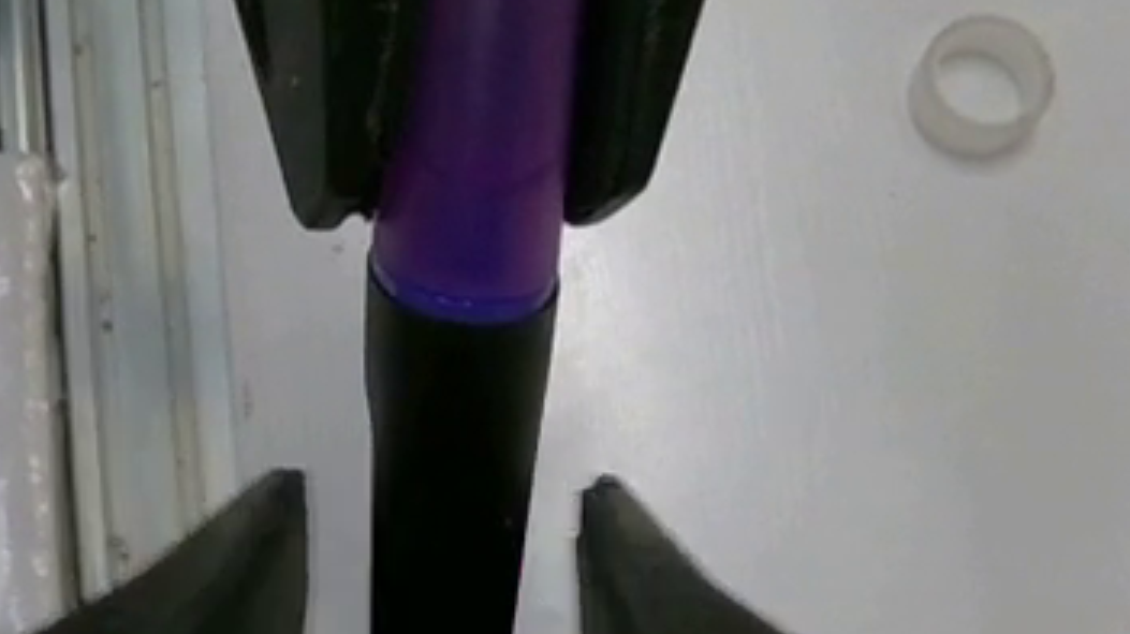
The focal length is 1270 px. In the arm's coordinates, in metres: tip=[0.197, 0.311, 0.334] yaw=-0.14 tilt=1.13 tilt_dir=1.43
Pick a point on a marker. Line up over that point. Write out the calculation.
Marker: at (465, 268)
Going straight down, the gripper lands at: (439, 500)
Offset right in the picture ≈ 0.005 m
Offset up in the picture ≈ 0.014 m
Picture right, in the arm's axes = (cos(yaw), sin(yaw)) = (cos(-0.14), sin(-0.14)) = (0.990, -0.140)
Picture up, in the arm's axes = (-sin(yaw), cos(yaw)) = (0.140, 0.990)
Move = offset right * picture right + offset up * picture up = 0.005 * (0.990, -0.140) + 0.014 * (0.140, 0.990) = (0.007, 0.013) m
Target = tip + move = (0.197, 0.311) + (0.007, 0.013) = (0.204, 0.324) m
Length of the move = sqrt(0.007^2 + 0.013^2) = 0.015 m
Lined up before the move (within 0.02 m)? 0.015 < 0.02, so yes
